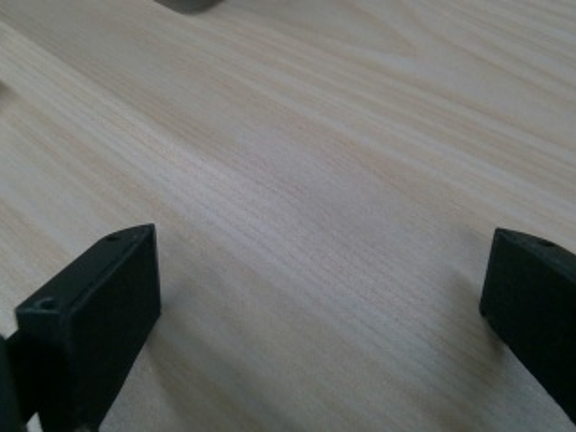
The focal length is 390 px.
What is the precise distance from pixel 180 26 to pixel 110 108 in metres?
0.05

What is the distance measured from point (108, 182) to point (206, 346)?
2.32 inches

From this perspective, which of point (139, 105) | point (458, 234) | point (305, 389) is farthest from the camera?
point (139, 105)

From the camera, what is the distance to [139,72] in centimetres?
14.1

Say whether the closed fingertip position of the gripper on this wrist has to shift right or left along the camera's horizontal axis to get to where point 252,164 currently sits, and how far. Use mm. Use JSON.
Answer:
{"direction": "left", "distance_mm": 18}

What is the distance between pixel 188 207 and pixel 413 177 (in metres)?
0.07

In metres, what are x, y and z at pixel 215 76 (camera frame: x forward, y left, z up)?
(0.140, 0.026, 0.050)

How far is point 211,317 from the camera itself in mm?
100

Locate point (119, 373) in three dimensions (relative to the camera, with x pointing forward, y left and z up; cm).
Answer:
(6.7, 2.9, -2.7)

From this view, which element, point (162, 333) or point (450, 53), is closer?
point (162, 333)

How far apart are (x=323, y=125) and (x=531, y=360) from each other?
88 mm

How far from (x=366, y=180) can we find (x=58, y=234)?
91 millimetres

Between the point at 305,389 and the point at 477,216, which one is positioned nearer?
the point at 305,389

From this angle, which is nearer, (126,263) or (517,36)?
(126,263)

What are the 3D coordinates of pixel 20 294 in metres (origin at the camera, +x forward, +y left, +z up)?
(0.101, 0.071, -0.021)

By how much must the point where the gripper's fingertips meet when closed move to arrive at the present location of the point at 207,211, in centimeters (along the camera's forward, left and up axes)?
(0.2, 3.0, 0.8)

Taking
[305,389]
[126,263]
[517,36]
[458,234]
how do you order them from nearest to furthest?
[126,263] → [305,389] → [458,234] → [517,36]

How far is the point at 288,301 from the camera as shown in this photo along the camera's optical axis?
102 mm

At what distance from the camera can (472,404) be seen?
9.1 cm

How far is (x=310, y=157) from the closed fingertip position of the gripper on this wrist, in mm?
28

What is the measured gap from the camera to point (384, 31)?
15.4 cm

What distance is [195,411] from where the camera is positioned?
0.09 metres

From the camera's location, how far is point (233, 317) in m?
0.10

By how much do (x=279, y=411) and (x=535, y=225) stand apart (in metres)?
0.09

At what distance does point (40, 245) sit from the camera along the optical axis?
10.8 centimetres

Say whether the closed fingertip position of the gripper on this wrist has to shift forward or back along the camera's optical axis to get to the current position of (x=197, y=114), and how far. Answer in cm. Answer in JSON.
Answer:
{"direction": "forward", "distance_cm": 1.9}

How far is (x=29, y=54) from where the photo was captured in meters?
0.14
